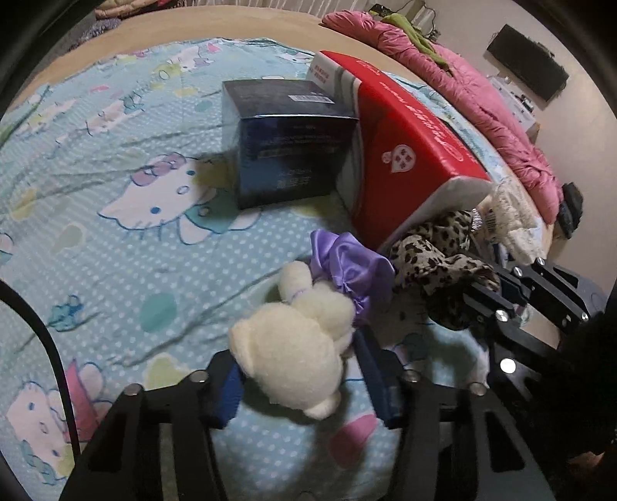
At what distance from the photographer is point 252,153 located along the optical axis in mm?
120

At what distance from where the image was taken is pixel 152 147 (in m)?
0.148

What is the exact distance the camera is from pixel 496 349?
0.084 metres

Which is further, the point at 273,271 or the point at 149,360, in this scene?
the point at 273,271

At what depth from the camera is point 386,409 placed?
0.214ft

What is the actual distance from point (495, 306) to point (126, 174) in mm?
261

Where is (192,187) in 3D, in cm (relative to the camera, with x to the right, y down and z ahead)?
(-8.1, -5.9, 14.8)

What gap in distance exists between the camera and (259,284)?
13.4 cm

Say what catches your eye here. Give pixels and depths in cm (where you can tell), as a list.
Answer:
- red tissue pack [408, 146]: 10.8 cm
- blue cartoon bedsheet [115, 231]: 11.2 cm
- cream plush toy [293, 343]: 8.8 cm
- purple satin bow [347, 266]: 11.1 cm
- dark blue box [288, 143]: 12.4 cm
- pink quilt [482, 96]

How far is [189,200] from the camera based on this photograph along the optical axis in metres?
0.142

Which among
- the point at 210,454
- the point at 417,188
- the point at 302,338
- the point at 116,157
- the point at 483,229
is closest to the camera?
the point at 210,454

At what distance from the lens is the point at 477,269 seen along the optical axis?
0.102 metres

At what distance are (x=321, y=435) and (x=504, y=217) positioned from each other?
20.5cm

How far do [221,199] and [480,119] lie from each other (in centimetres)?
87.9

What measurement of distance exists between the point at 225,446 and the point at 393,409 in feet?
0.271

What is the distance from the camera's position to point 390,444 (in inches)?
4.32

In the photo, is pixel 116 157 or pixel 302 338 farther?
pixel 116 157

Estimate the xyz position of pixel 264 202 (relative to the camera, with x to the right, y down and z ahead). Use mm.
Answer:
(-29, -47, 158)
